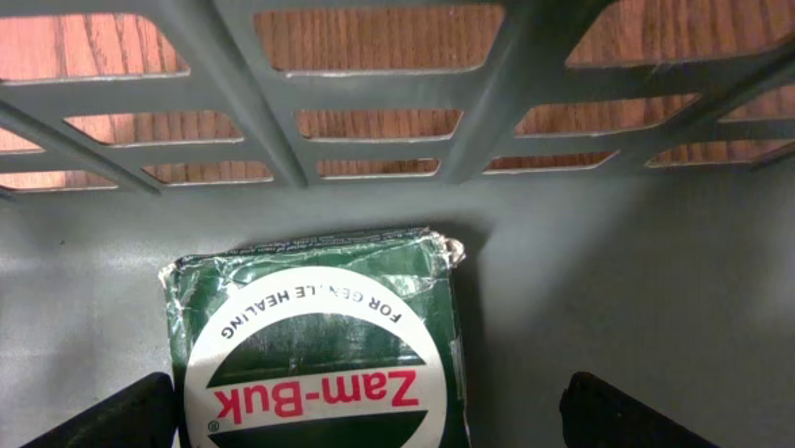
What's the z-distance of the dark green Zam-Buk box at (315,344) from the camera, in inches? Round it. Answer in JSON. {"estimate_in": 4}
